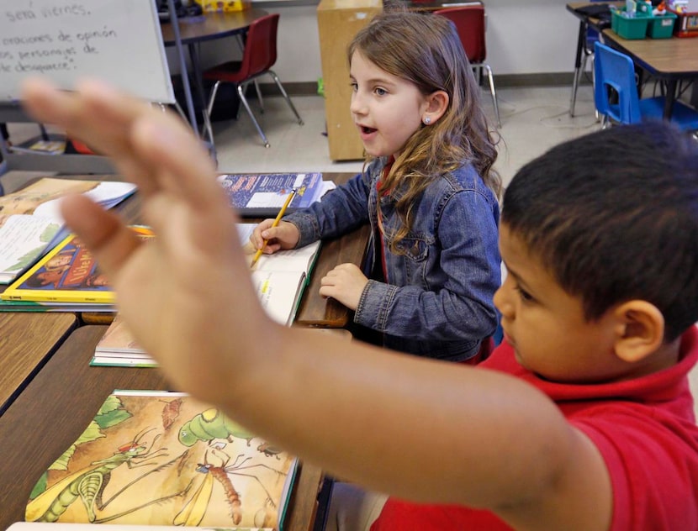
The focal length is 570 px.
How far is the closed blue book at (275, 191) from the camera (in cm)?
151.6
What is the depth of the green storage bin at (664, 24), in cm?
309.2
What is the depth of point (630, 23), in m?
3.135
